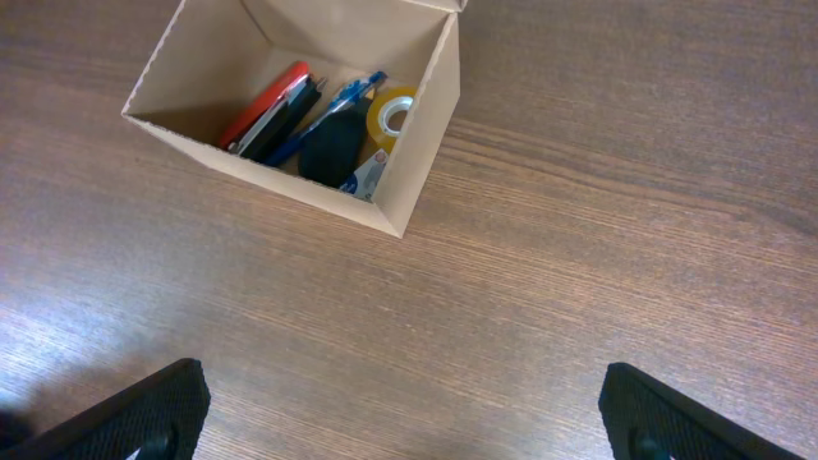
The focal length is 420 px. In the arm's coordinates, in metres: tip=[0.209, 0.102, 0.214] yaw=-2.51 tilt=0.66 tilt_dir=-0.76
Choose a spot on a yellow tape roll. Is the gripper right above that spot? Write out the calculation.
Yellow tape roll: at (393, 102)
Where the gripper would land: (447, 340)
Offset right in the picture ≈ -0.040 m
Offset up in the picture ≈ 0.189 m
Picture right, in the arm's axes = (cos(yaw), sin(yaw)) = (cos(-2.51), sin(-2.51)) = (-0.807, -0.590)
Picture up, in the arm's axes = (-sin(yaw), cos(yaw)) = (0.590, -0.807)
Move = offset right × picture right + offset up × picture up = -0.040 × (-0.807, -0.590) + 0.189 × (0.590, -0.807) = (0.144, -0.129) m
Goal = tip + move = (0.209, 0.102) + (0.144, -0.129) = (0.353, -0.027) m
Distance to move = √(0.144² + (-0.129)²) = 0.193 m
Lined up (within 0.02 m)? 0.193 ≥ 0.02, so no
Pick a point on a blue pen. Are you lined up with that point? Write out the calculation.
Blue pen: at (355, 90)
Where the gripper would land: (447, 340)
Offset right in the picture ≈ -0.074 m
Offset up in the picture ≈ 0.207 m
Picture right, in the arm's axes = (cos(yaw), sin(yaw)) = (cos(-2.51), sin(-2.51)) = (-0.807, -0.590)
Picture up, in the arm's axes = (-sin(yaw), cos(yaw)) = (0.590, -0.807)
Move = offset right × picture right + offset up × picture up = -0.074 × (-0.807, -0.590) + 0.207 × (0.590, -0.807) = (0.182, -0.123) m
Goal = tip + move = (0.209, 0.102) + (0.182, -0.123) = (0.391, -0.021) m
Distance to move = √(0.182² + (-0.123)²) = 0.220 m
Lined up (within 0.02 m)? 0.220 ≥ 0.02, so no
